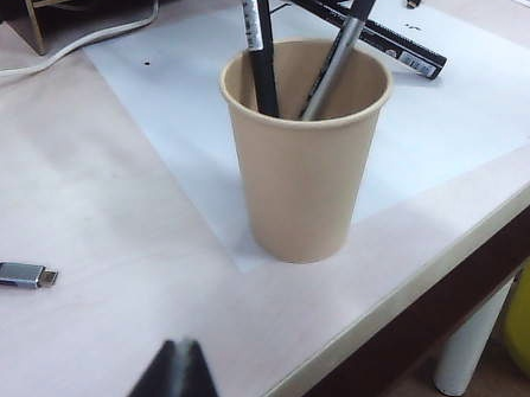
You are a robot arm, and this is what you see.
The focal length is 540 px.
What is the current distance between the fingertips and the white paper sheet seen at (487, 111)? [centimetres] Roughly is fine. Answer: 33 cm
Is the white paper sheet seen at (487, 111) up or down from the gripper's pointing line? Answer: down
